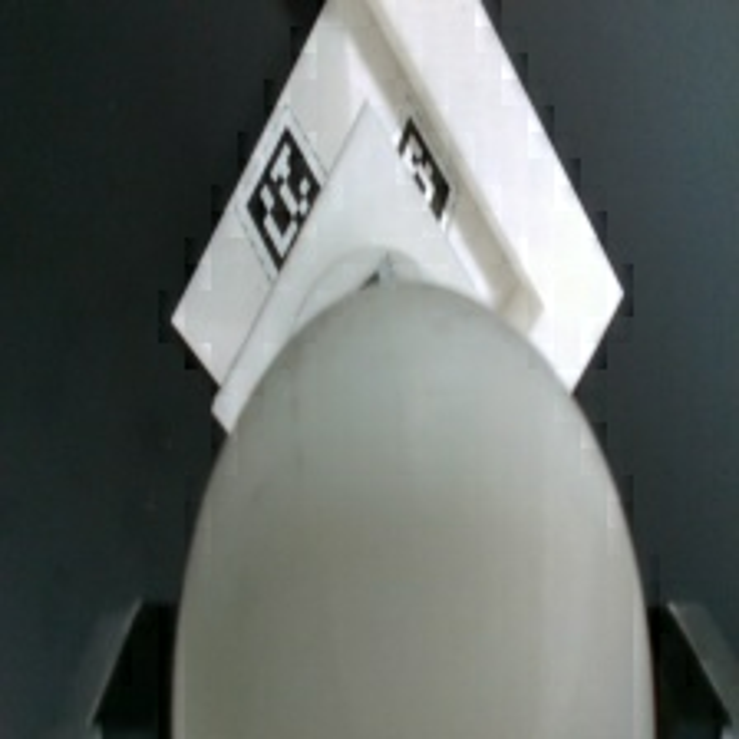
### Is distance camera to the spot at (67, 328) smaller than 0.1 metres? Format: JSON
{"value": false}

### What's the camera depth reading for the spot at (707, 239) in metres? Format: JSON
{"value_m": 0.207}

### depth of the spot at (710, 555)
In metres, please. Format: JSON
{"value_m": 0.232}

### Please report the distance between the lens and the spot at (480, 123). In metres, please. Format: JSON
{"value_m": 0.155}

### How far away does the spot at (183, 94) sit from the point where this was shot in metres? Format: JSON
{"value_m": 0.171}

